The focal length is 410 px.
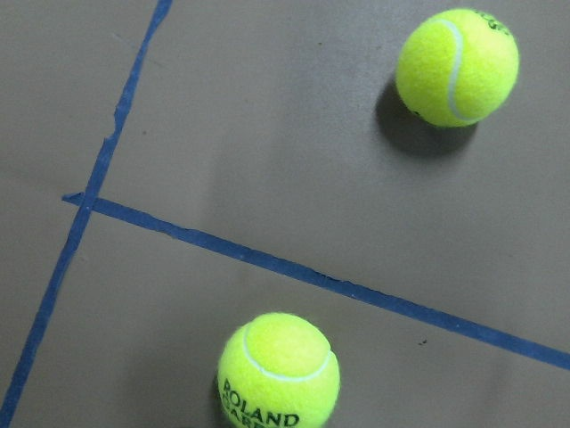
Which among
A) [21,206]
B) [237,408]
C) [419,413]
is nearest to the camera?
[237,408]

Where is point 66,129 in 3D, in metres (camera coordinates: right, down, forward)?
(-0.156, -0.059, 0.291)

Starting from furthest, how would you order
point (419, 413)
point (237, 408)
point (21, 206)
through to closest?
point (21, 206), point (419, 413), point (237, 408)

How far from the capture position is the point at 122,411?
0.270 metres

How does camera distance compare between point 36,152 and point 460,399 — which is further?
point 36,152

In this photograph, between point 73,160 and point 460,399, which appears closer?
point 460,399

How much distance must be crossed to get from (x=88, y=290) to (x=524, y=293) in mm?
291

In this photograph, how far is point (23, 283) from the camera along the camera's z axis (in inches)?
11.07

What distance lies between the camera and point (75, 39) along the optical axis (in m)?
0.298

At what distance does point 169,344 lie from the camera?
27.4 cm

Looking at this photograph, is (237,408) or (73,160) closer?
(237,408)

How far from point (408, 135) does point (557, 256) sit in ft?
0.415

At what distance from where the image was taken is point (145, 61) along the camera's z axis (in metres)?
0.294

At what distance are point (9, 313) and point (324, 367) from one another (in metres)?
0.218

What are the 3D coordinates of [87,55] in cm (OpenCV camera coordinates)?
(-14.3, -11.3, 29.6)

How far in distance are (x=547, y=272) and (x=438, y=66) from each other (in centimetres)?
15.5

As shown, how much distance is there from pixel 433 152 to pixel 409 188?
1.20 inches

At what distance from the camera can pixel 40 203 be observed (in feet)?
0.939

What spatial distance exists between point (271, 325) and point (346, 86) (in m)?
0.169

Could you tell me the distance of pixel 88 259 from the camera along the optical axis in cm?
28.1

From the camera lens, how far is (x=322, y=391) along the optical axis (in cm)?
21.6

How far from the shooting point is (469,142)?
28.1 centimetres

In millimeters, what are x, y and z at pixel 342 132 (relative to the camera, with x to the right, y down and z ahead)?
(39, -55, 285)
